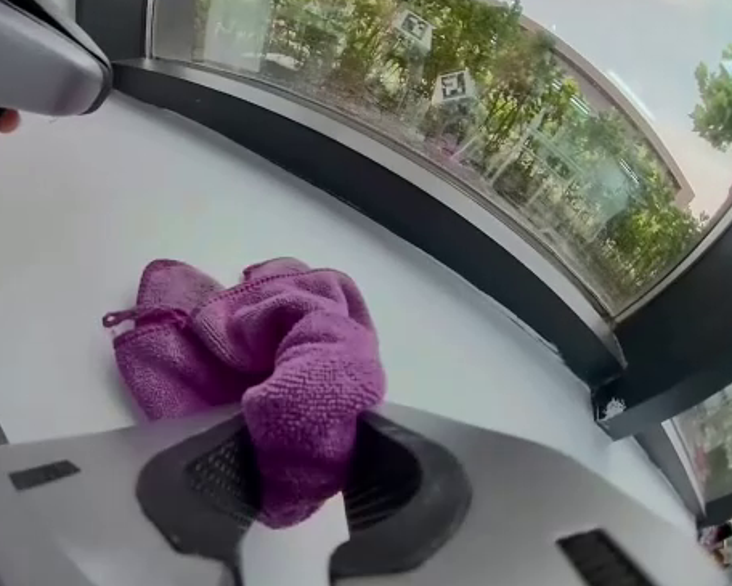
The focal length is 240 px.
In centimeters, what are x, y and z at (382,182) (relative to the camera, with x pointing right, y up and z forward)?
(1.7, 9.5, 20.1)

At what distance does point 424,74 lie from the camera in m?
0.207

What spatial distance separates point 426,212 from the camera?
20.6 cm

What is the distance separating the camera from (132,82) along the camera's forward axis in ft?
0.590

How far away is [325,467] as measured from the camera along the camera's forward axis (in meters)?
0.067

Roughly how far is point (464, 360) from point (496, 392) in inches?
1.53

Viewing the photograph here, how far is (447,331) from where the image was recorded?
0.193 meters

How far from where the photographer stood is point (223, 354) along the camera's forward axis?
98mm

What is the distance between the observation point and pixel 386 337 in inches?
6.53

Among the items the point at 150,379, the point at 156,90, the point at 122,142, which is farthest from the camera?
the point at 156,90

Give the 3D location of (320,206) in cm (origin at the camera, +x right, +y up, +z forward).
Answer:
(-4.0, 7.9, 21.0)

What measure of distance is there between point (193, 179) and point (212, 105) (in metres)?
0.114

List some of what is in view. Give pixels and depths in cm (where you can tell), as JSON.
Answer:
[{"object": "frame rail", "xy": [440, 231], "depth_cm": 21.2}, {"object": "cloth", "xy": [278, 352]}]

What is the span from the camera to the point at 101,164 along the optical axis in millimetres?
126

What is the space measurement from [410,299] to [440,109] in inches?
8.21

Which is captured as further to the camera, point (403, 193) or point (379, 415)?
point (403, 193)

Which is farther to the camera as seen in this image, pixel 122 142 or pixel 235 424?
pixel 122 142

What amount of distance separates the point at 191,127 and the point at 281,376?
31.5 centimetres
